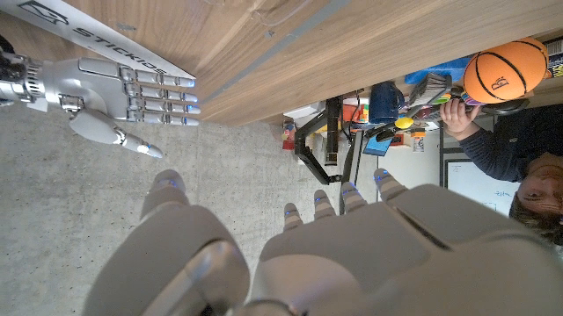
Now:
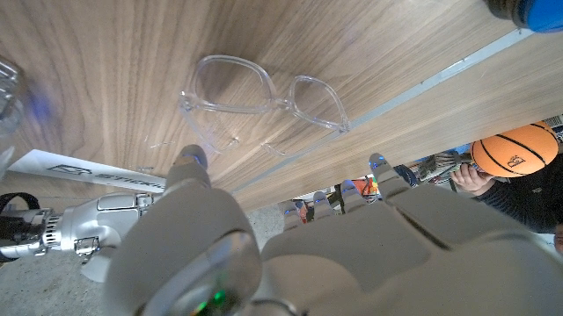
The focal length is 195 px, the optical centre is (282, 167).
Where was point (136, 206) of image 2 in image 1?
[120, 77]
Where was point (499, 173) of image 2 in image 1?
[482, 98]
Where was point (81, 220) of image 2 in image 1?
[63, 76]
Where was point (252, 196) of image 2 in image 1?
[242, 100]
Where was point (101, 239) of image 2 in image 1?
[86, 100]
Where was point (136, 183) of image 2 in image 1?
[120, 52]
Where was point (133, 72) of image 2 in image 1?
out of view
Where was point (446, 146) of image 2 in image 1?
[441, 56]
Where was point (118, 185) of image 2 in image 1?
[100, 52]
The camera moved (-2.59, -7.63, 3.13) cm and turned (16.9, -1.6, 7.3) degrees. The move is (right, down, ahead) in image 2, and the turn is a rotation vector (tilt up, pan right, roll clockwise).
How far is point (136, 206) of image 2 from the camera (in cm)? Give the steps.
Match in image 1: (120, 77)
Lens distortion: small, but non-square pixels can throw off triangulation
Depth ≈ 37.7 cm
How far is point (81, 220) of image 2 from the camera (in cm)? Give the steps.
Match in image 1: (63, 76)
Lens distortion: small, but non-square pixels can throw off triangulation
Depth ≈ 33.7 cm
